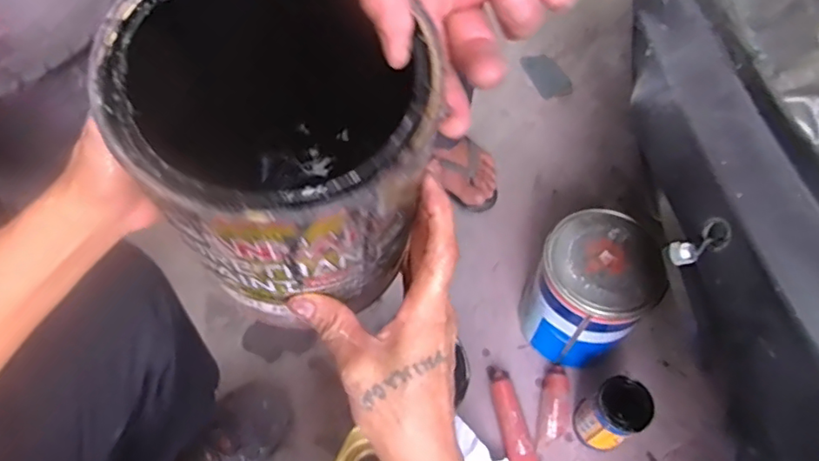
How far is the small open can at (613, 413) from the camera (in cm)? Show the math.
Endpoints: (582, 442), (646, 387)
Physical size ≈ 11.9 cm
Size in the image = √((646 − 582)² + (442 − 387)²) = 84 px
Focal length ≈ 580 px
Depth = focal length × physical size / size in the image = 580 × 11.9 / 84 = 82.2 cm
